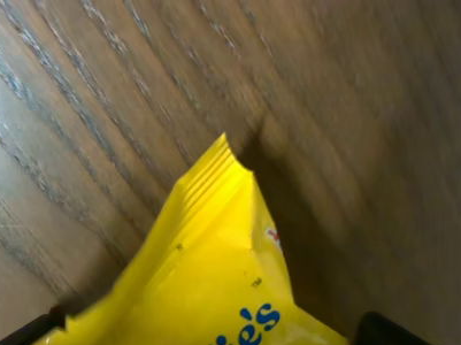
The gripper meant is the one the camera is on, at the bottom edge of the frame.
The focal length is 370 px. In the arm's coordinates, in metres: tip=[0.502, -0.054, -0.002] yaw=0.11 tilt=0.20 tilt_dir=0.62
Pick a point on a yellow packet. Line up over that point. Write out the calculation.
Yellow packet: at (198, 340)
Where the gripper would land: (202, 342)
Error right in the image: about -0.004 m
Error up in the image: about 0.013 m
Image right, in the arm's axes = (cos(yaw), sin(yaw)) = (cos(0.11), sin(0.11)) = (0.994, 0.110)
Image up, in the arm's axes = (-sin(yaw), cos(yaw)) = (-0.110, 0.994)
Move = error right * image right + error up * image up = -0.004 * (0.994, 0.110) + 0.013 * (-0.110, 0.994) = (-0.005, 0.012) m
Goal = tip + move = (0.502, -0.054) + (-0.005, 0.012) = (0.497, -0.042) m
Distance to move = sqrt((-0.005)^2 + 0.012^2) = 0.013 m
Lined up before the move (within 0.02 m)? 0.013 < 0.02, so yes
